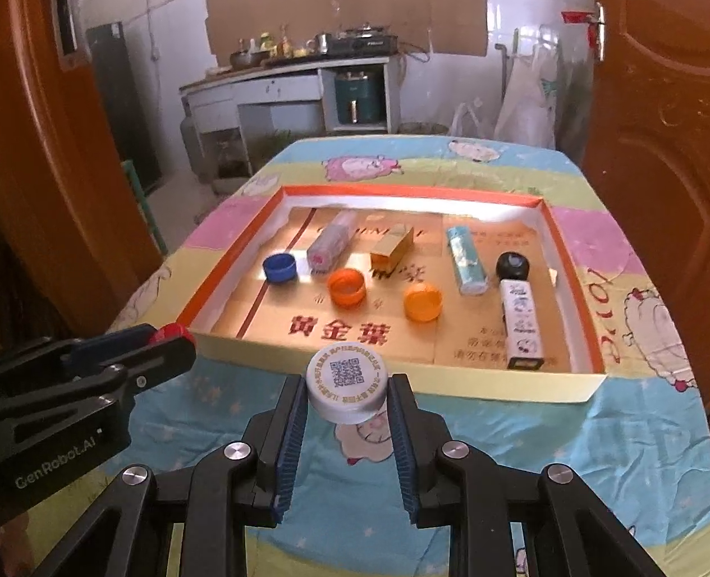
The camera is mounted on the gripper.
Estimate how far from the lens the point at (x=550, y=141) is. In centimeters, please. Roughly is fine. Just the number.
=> 119
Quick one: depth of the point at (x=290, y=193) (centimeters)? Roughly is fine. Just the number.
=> 39
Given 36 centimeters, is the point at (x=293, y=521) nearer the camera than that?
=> Yes
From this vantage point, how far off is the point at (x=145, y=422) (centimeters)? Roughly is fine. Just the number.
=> 20
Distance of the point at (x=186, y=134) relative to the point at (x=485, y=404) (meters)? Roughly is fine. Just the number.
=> 2.46
